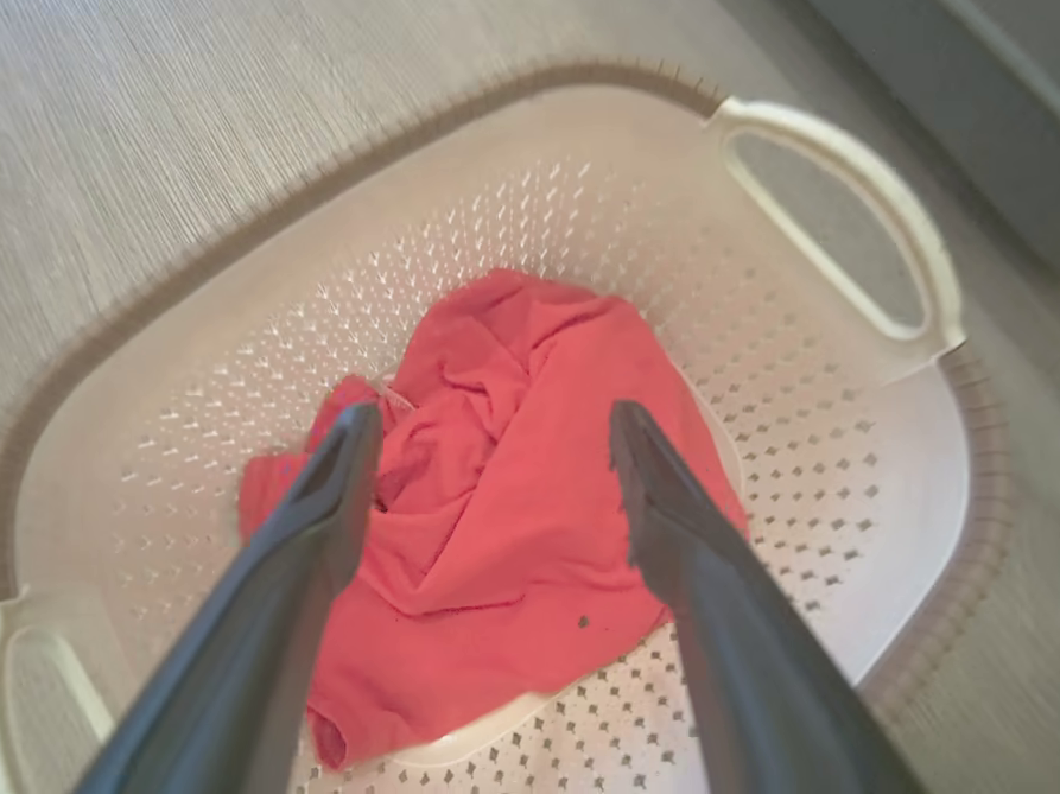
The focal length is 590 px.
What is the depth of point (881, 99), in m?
0.41
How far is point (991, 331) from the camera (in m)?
0.36
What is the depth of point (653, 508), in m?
0.08
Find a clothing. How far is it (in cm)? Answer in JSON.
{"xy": [505, 508], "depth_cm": 25.9}
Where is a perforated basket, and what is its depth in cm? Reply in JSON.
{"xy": [824, 439], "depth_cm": 24.5}
